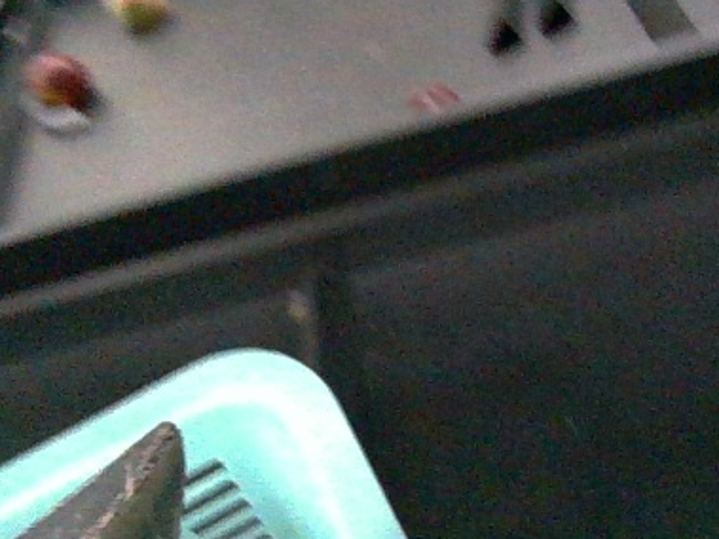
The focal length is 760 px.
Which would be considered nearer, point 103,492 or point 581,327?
point 103,492

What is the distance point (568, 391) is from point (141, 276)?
425 mm

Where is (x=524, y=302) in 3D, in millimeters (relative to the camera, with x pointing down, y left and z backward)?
(30, -151, -680)

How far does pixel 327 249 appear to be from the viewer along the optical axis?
0.740 metres

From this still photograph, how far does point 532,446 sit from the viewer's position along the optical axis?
1.905 ft

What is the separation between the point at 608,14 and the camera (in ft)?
3.131

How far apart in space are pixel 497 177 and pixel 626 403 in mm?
245

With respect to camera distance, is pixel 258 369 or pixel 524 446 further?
pixel 524 446

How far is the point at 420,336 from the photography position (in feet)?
2.256

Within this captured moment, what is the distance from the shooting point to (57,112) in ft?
3.747

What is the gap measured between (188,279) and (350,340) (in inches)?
7.13

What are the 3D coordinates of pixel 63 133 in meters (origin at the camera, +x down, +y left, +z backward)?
(-0.196, 0.426, -1.127)

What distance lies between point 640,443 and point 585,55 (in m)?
0.531

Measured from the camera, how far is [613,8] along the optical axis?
0.961 meters

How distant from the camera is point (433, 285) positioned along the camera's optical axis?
72.5 centimetres

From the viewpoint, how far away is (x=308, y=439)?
232 mm

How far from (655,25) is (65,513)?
95.5 centimetres

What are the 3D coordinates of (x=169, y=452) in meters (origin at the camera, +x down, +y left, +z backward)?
(0.023, 0.023, -0.095)

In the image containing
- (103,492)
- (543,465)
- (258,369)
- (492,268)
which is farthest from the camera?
(492,268)

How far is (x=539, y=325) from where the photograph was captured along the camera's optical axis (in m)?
0.659

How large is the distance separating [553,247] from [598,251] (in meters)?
0.043

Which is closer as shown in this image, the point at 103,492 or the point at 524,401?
the point at 103,492

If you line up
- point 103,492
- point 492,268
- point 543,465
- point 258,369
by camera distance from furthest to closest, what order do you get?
point 492,268 > point 543,465 > point 258,369 > point 103,492
